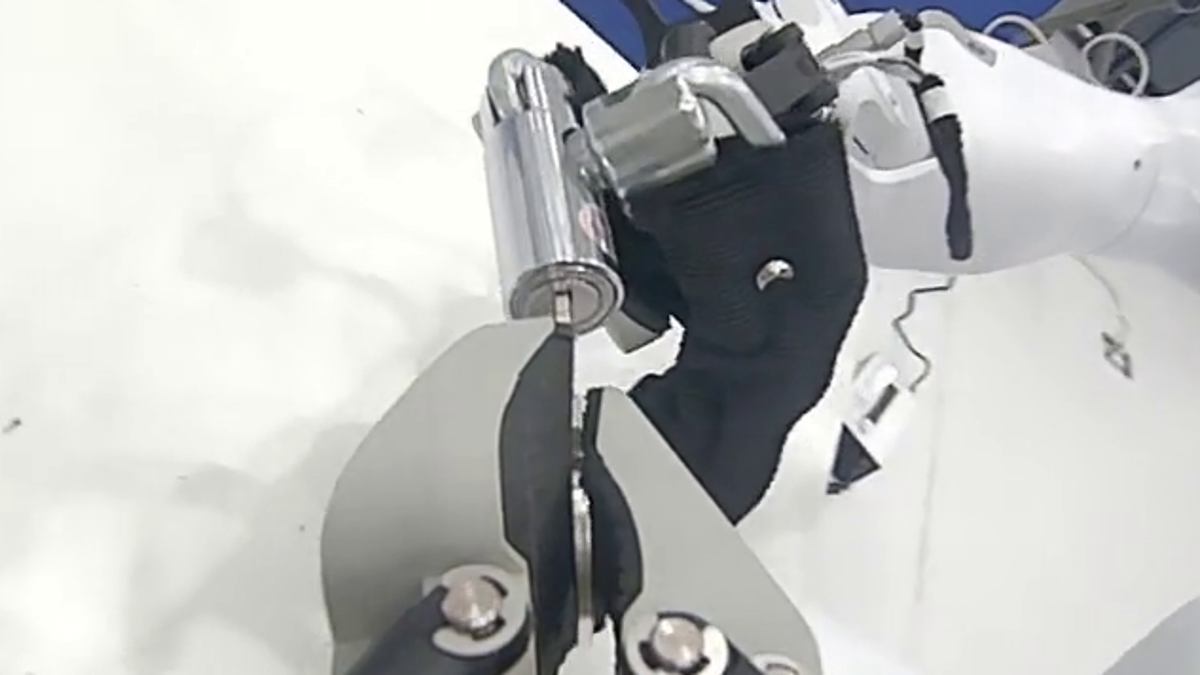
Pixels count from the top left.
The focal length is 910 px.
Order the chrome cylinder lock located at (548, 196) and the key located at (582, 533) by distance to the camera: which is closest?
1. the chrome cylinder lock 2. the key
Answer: 2
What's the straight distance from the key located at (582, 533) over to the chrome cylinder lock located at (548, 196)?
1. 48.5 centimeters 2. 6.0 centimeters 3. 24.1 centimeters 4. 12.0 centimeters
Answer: 2
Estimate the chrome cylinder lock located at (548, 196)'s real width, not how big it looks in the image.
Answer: 1.7 centimeters.
